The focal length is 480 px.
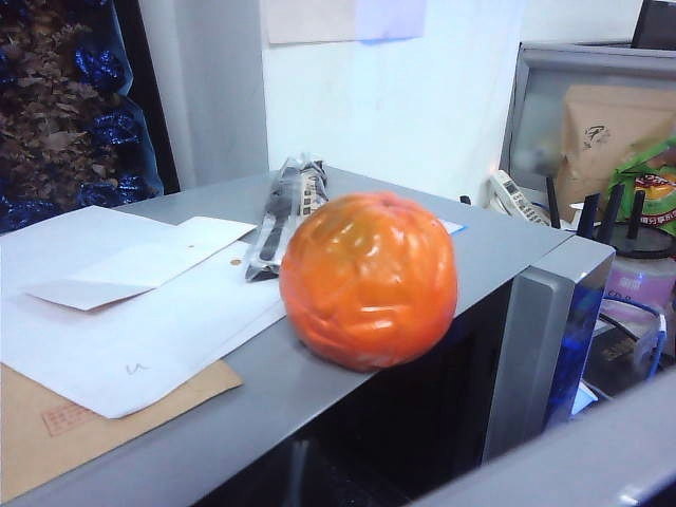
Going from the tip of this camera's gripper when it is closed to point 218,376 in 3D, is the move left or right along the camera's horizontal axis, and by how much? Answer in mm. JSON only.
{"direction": "left", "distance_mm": 47}

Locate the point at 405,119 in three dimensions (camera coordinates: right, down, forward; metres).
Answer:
(0.090, -0.211, 0.753)

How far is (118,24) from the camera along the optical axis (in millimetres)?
517

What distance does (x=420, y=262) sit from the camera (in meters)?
0.184

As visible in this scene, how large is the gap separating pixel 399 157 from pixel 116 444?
26.15 inches

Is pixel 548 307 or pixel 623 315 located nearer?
pixel 548 307

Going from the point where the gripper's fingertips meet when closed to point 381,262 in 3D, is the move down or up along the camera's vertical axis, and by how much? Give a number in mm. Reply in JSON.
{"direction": "up", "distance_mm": 35}

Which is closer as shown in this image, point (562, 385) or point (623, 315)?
point (562, 385)

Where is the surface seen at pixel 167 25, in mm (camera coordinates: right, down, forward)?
(-243, -308, 649)

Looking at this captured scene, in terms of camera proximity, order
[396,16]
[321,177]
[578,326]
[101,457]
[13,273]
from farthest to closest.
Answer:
[396,16], [321,177], [578,326], [13,273], [101,457]

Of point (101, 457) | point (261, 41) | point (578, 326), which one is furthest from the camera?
point (261, 41)

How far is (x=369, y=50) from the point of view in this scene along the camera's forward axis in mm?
650

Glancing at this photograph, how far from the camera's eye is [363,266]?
179 millimetres

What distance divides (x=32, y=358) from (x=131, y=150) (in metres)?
0.367

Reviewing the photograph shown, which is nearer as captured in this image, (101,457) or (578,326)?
(101,457)

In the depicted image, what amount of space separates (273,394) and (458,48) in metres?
0.738

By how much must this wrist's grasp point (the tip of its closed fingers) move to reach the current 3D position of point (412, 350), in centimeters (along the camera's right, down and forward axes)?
(3.6, 0.1, 10.0)

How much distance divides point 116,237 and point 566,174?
2.940 feet

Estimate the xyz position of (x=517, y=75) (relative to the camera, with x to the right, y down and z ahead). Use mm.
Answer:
(386, -408, 1096)

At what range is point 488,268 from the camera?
1.030 feet

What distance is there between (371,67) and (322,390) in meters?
0.559

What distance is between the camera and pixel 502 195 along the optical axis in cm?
97.6

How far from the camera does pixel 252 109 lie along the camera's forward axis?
0.589 m

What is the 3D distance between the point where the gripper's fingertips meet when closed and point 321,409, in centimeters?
10.4

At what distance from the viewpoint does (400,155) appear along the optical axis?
776mm

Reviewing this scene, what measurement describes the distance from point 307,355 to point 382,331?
0.056 meters

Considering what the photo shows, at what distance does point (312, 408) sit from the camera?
0.197m
